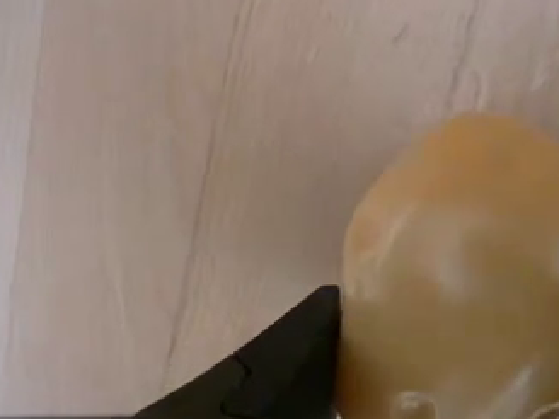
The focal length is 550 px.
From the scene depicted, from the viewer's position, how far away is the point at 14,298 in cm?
15.0

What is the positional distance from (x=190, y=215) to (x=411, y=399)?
68mm

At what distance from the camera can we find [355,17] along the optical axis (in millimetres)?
100

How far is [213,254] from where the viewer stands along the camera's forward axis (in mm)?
123

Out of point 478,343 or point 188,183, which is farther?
point 188,183

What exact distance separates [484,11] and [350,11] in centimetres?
2.4

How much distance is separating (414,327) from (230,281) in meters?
0.058

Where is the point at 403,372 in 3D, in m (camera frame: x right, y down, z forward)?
(0.017, 0.022, 0.073)

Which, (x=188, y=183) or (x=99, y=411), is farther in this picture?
(x=99, y=411)

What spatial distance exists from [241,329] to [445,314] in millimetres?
63

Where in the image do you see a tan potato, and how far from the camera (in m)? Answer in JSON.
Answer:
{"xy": [478, 292], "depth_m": 0.068}

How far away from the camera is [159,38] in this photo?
11.9cm

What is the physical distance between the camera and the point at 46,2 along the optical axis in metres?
0.128

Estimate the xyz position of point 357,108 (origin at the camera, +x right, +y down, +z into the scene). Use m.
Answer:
(0.015, -0.019, 0.104)

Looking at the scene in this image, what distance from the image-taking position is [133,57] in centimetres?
12.2

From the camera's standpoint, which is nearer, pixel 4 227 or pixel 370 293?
pixel 370 293

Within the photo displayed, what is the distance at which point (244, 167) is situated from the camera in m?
0.116

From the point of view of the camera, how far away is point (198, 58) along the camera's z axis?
0.116m
